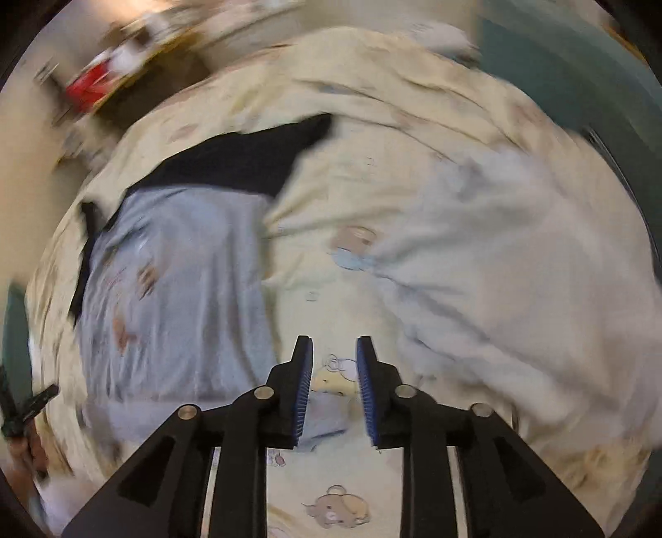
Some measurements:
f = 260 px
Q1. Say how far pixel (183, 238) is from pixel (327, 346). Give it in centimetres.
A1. Around 25.5 cm.

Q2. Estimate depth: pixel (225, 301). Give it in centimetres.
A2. Around 25.7 cm.

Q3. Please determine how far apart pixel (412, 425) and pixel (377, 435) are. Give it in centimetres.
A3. Around 1.1 cm.

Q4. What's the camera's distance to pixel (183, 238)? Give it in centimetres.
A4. Around 31.3 cm.

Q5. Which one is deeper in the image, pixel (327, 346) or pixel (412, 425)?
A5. Pixel (327, 346).

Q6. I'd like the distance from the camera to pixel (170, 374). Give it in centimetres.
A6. Around 24.7 cm.

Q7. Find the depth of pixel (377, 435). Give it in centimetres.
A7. Around 6.4 cm.

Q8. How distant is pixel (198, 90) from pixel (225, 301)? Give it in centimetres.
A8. Around 70.5 cm.

